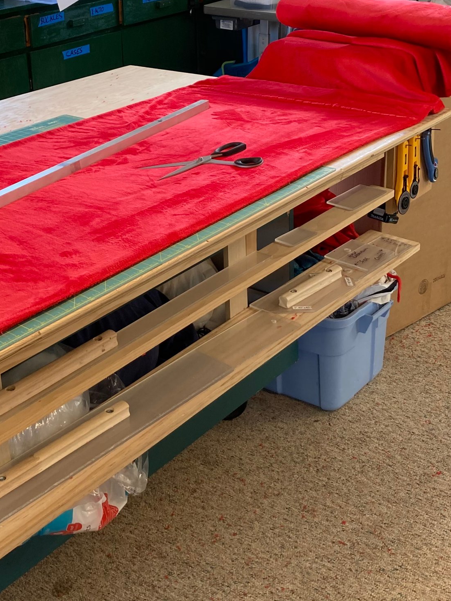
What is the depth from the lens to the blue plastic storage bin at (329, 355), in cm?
231.8
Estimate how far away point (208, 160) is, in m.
1.727
